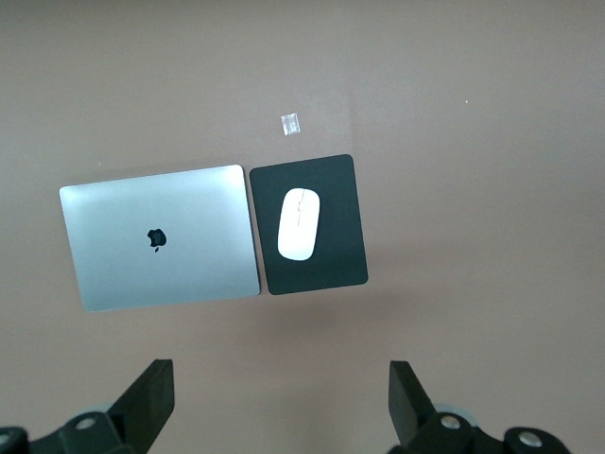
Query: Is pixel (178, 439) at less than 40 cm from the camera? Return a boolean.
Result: false
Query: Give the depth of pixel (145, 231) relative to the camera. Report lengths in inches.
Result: approximately 23.2 in
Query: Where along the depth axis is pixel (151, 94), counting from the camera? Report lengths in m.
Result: approximately 0.564 m
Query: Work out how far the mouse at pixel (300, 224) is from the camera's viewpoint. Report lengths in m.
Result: approximately 0.570 m
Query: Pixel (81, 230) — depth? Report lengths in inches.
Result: approximately 23.5 in
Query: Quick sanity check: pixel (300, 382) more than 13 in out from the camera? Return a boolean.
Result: true
